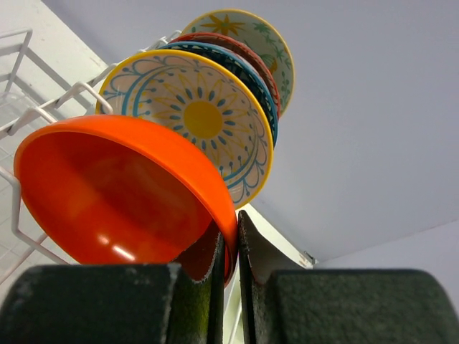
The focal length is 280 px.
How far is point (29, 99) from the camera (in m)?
0.401
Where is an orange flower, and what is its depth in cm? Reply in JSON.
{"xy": [224, 25], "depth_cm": 24.6}
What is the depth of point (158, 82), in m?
0.194
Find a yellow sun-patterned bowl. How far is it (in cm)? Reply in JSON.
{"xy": [177, 89], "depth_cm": 20.4}
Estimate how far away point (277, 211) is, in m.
0.744
